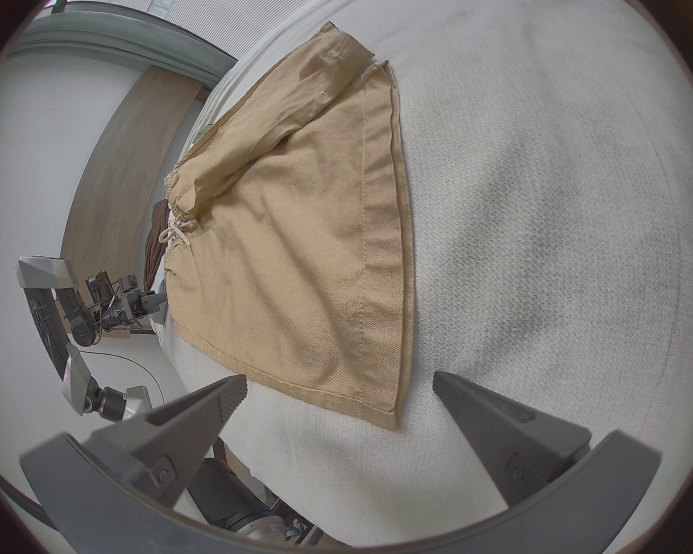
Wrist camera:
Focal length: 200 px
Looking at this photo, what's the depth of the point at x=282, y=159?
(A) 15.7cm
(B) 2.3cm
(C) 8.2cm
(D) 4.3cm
A
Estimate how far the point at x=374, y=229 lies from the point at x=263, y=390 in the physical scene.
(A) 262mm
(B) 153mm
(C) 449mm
B
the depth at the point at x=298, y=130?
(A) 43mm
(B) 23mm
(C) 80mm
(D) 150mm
D
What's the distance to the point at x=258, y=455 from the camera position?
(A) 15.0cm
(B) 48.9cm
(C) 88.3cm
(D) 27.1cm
A
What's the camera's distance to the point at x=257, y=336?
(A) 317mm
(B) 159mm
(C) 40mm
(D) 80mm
B
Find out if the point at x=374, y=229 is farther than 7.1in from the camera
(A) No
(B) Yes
A
